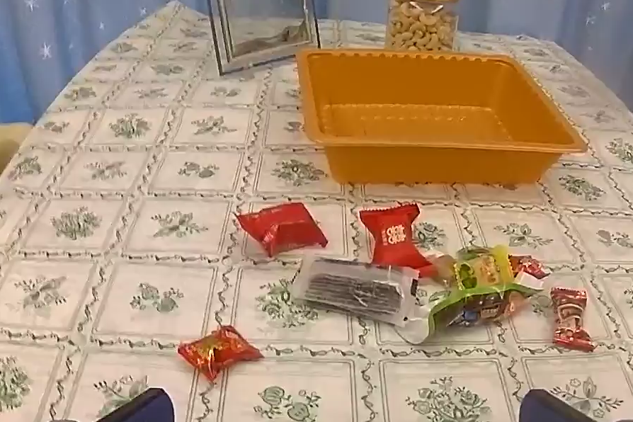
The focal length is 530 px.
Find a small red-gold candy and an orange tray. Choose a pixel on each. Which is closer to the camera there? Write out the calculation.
Small red-gold candy: pixel (213, 352), depth ≈ 31.9 cm
Orange tray: pixel (390, 116), depth ≈ 60.3 cm
Comparison: 31.9 < 60.3
Closer: small red-gold candy
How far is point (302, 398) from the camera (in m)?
0.321
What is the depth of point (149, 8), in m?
0.899
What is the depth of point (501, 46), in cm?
86.0
